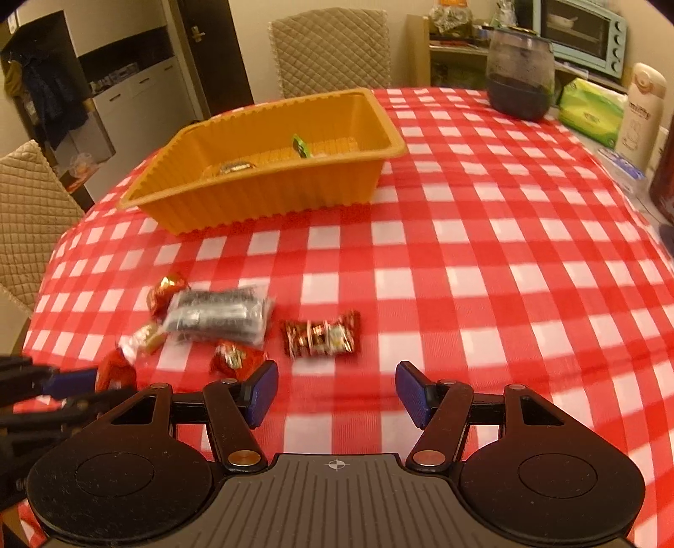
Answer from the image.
Q: Work out whether the orange tray or the red-wrapped snack at (305, 339) is the more distant one. Use a full sentence.
A: Ranking the orange tray and the red-wrapped snack at (305, 339) by depth, the farther comes out as the orange tray.
Q: How wide is the red-wrapped snack at (305, 339), so I know how far to open the claw? Use a full sentence.
A: A gripper closing on the red-wrapped snack at (305, 339) needs an opening of about 0.021 metres.
Q: Longest visible extent of the red-wrapped snack at (305, 339)? Use a full sentence.
A: Taking its longest dimension, the red-wrapped snack at (305, 339) measures about 0.050 metres.
